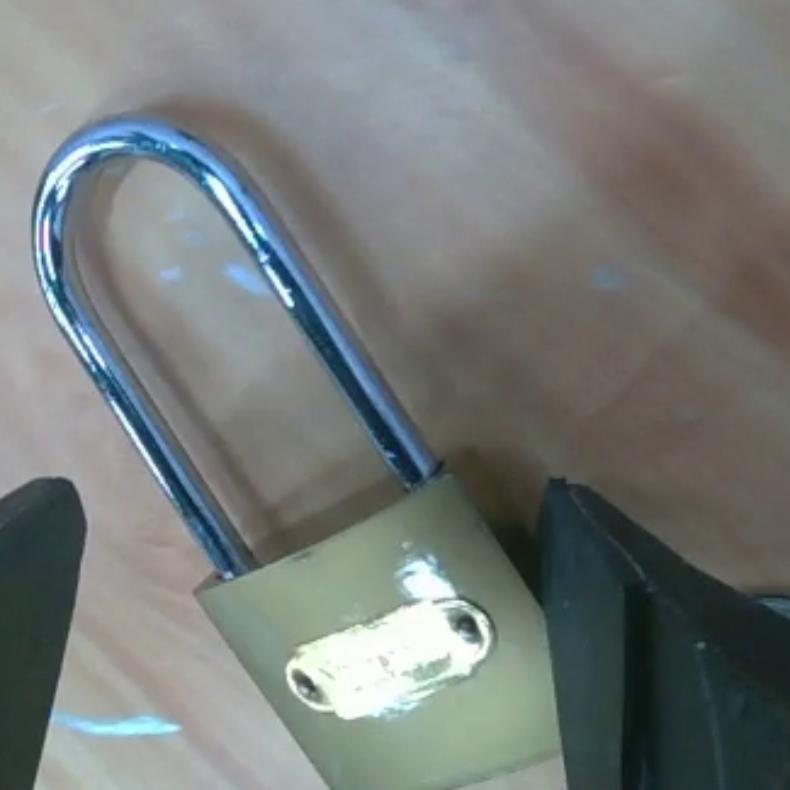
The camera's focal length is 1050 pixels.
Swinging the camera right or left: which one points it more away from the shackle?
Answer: right
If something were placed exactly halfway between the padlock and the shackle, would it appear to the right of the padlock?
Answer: no
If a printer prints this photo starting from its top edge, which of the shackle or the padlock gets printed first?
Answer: the shackle
